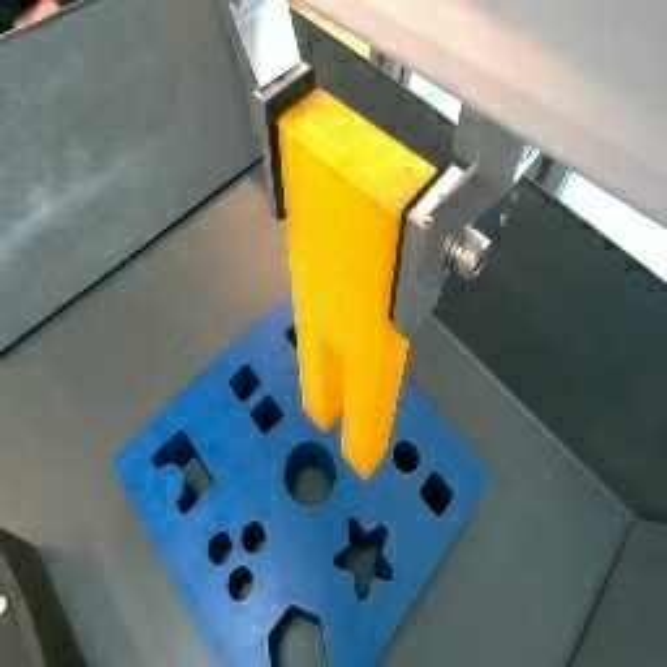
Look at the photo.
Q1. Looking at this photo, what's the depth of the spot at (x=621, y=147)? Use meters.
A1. 0.063 m

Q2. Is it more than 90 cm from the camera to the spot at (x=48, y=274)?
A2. No

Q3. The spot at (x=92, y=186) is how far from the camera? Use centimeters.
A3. 46.8 cm

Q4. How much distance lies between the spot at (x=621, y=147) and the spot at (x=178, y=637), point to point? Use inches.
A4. 14.6 in

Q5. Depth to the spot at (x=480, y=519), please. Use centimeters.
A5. 36.9 cm

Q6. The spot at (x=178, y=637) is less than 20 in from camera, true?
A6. Yes

